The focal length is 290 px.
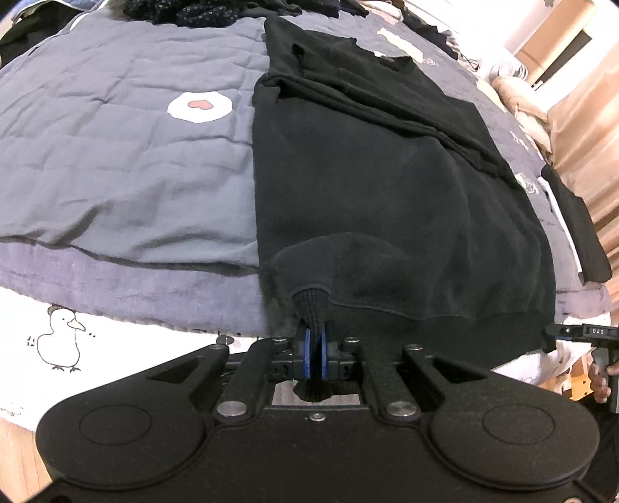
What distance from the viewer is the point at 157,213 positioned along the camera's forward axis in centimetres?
19.1

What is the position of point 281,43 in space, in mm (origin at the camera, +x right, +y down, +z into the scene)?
(-54, -324, 353)

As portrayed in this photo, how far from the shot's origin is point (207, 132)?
9.30 inches

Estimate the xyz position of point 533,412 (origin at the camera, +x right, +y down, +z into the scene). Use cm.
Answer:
(5.3, 3.8, 4.7)

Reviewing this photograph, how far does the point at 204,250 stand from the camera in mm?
201

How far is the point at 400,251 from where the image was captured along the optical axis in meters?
0.254

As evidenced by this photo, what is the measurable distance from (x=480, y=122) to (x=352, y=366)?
2.178 feet

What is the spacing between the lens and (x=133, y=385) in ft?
0.200

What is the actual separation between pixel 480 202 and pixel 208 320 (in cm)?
36.4

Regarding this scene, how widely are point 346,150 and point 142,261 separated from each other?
230mm

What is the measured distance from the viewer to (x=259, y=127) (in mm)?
258

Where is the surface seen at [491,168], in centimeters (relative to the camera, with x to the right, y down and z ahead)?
(32.5, -16.1, 45.2)

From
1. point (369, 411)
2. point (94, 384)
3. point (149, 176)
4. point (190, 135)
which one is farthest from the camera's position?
point (190, 135)

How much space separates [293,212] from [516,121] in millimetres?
1370

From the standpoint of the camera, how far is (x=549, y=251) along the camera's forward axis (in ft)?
1.312

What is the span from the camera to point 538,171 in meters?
0.707

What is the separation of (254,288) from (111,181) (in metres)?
0.148

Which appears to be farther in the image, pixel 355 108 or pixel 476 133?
pixel 476 133

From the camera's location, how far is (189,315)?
18.9cm

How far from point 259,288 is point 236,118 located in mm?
174

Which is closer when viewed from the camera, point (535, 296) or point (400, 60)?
point (535, 296)

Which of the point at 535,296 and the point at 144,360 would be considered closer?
the point at 144,360

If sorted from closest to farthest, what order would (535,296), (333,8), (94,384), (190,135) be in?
(94,384) < (190,135) < (535,296) < (333,8)
